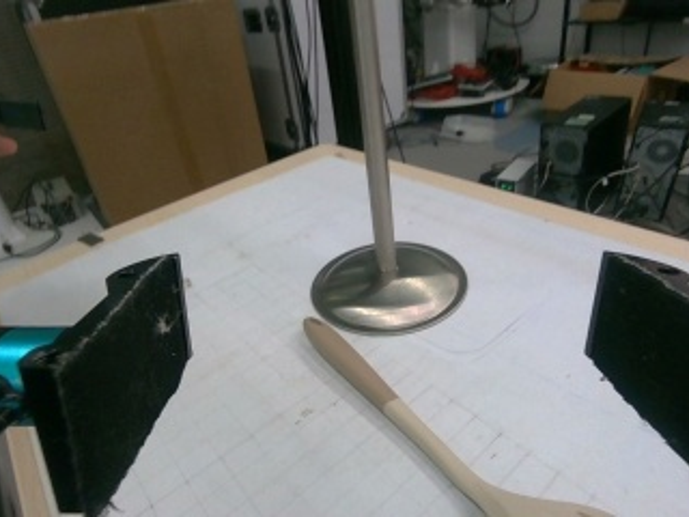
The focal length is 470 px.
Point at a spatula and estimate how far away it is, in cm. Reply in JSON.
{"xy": [405, 421], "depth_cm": 30.6}
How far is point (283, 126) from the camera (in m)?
2.49
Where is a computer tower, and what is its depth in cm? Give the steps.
Position in the image: (666, 117)
Edge pixels: (639, 215), (671, 102)
Apparent size = sqrt((671 - 639)^2 + (215 - 102)^2) = 117 px
Physical size: about 41.7 cm
Distance = focal length * physical size / apparent size = 470 * 41.7 / 117 = 167.5 cm
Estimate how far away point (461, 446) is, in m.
0.29
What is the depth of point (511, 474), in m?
0.27
